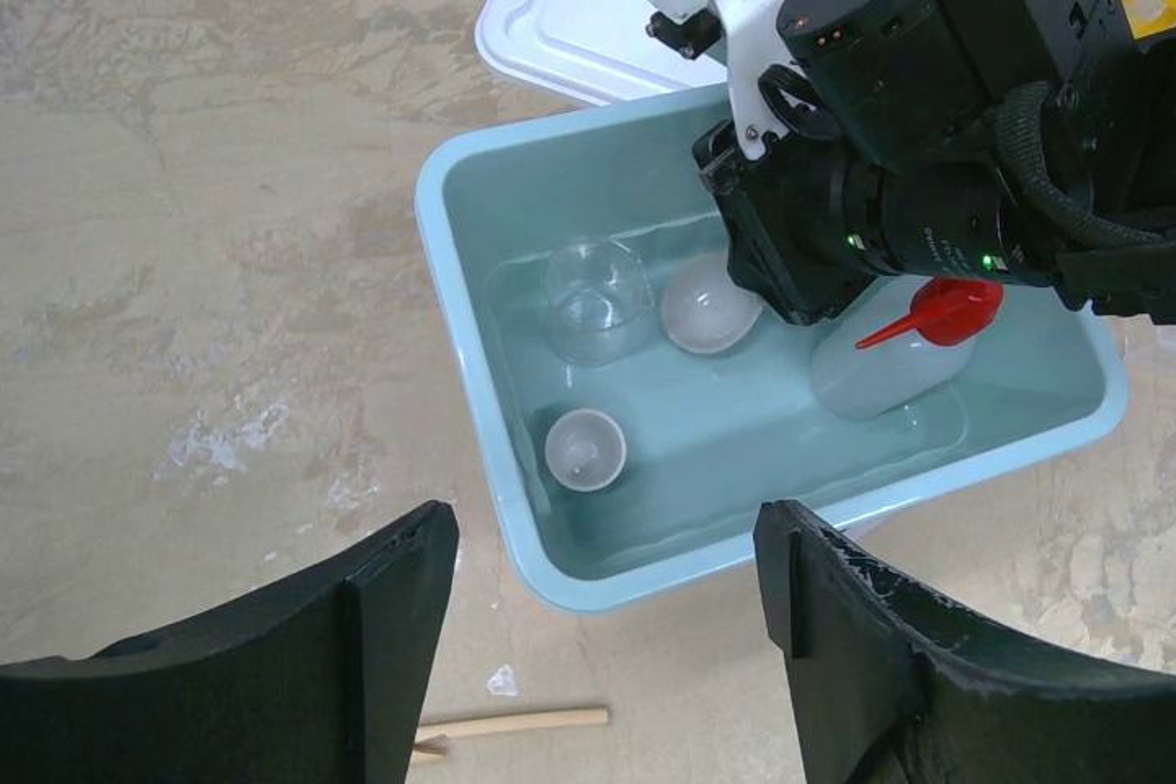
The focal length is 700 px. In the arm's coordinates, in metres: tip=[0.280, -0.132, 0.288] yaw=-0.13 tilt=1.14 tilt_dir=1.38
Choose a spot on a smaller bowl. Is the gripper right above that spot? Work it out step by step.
Smaller bowl: at (587, 445)
Spot straight below the gripper: (590, 565)
Gap right in the image ≈ 0.000 m
Gap up in the image ≈ 0.073 m
Image right, in the arm's axes = (cos(yaw), sin(yaw)) = (cos(-0.13), sin(-0.13)) = (0.992, -0.130)
Image up, in the arm's axes = (-sin(yaw), cos(yaw)) = (0.130, 0.992)
Move = gap right × image right + gap up × image up = 0.000 × (0.992, -0.130) + 0.073 × (0.130, 0.992) = (0.009, 0.072) m
Target = tip + move = (0.280, -0.132) + (0.009, 0.072) = (0.289, -0.060) m
Distance to move = √(0.009² + 0.072²) = 0.073 m
Lined up (within 0.02 m)? 0.073 ≥ 0.02, so no
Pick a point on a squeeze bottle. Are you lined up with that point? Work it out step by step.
Squeeze bottle: at (904, 355)
Spot straight below the gripper: (590, 565)
Gap right in the image ≈ 0.158 m
Gap up in the image ≈ 0.108 m
Image right, in the arm's axes = (cos(yaw), sin(yaw)) = (cos(-0.13), sin(-0.13)) = (0.992, -0.130)
Image up, in the arm's axes = (-sin(yaw), cos(yaw)) = (0.130, 0.992)
Move = gap right × image right + gap up × image up = 0.158 × (0.992, -0.130) + 0.108 × (0.130, 0.992) = (0.171, 0.087) m
Target = tip + move = (0.280, -0.132) + (0.171, 0.087) = (0.451, -0.045) m
Distance to move = √(0.171² + 0.087²) = 0.192 m
Lined up (within 0.02 m)? 0.192 ≥ 0.02, so no
